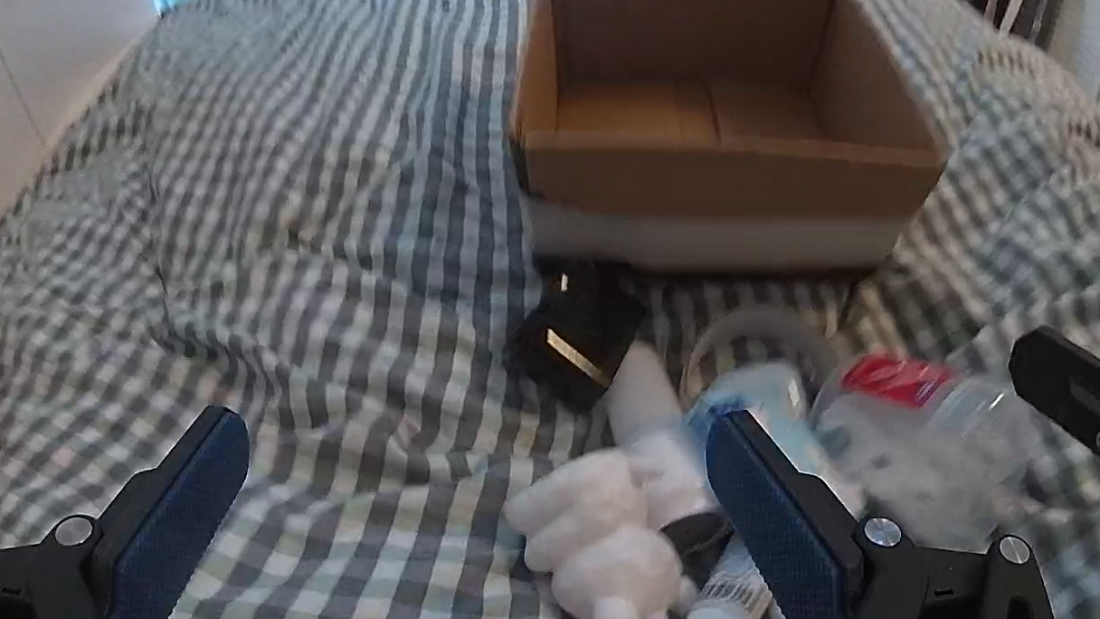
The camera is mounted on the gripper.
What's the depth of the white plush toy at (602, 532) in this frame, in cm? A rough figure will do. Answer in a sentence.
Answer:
The white plush toy at (602, 532) appears at a camera distance of 15 cm.
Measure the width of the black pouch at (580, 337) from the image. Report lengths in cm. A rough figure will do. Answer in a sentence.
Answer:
The black pouch at (580, 337) measures 5 cm across.
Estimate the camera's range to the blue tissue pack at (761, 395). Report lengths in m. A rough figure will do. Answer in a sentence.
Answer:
The distance between the lens and the blue tissue pack at (761, 395) is 0.23 m.
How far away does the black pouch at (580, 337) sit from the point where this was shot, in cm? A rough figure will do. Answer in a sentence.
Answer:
The camera is separated from the black pouch at (580, 337) by 25 cm.
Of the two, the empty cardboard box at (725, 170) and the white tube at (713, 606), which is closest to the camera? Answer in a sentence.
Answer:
Of the empty cardboard box at (725, 170) and the white tube at (713, 606), nearest the camera position is the white tube.
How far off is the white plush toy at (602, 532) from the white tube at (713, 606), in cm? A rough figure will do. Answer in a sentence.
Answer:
In the real scene, the white tube at (713, 606) and the white plush toy at (602, 532) are separated by 4 cm, point to point.
